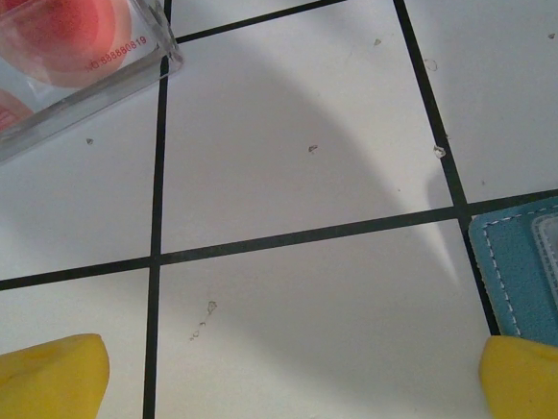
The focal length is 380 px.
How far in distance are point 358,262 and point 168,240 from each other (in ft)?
0.212

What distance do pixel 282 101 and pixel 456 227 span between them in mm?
76

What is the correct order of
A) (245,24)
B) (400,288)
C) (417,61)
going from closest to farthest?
(400,288)
(417,61)
(245,24)

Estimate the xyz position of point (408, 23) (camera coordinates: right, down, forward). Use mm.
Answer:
(49, -70, 143)

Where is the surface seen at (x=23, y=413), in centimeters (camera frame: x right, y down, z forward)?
(-4.5, 3.6, 6.7)

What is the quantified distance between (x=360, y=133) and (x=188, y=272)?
0.074 m

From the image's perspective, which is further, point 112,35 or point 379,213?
point 112,35

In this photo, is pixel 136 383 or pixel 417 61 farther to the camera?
pixel 417 61

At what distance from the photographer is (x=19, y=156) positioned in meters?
0.164

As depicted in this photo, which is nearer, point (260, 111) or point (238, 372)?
point (238, 372)

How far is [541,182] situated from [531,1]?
0.072 metres

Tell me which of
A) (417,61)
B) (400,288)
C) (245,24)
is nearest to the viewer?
(400,288)

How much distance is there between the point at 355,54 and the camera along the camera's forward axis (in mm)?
143

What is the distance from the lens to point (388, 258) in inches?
4.37

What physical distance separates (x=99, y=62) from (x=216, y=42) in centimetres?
4.8

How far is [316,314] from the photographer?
0.110 metres

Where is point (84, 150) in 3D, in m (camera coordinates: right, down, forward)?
(-0.079, -0.024, 0.157)

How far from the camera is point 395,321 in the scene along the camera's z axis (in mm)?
104

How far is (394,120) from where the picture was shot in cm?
12.8

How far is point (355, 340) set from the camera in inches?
4.11

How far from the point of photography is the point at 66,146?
0.526 feet

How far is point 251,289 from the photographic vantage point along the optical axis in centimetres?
11.7

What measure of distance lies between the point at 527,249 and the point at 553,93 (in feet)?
0.184
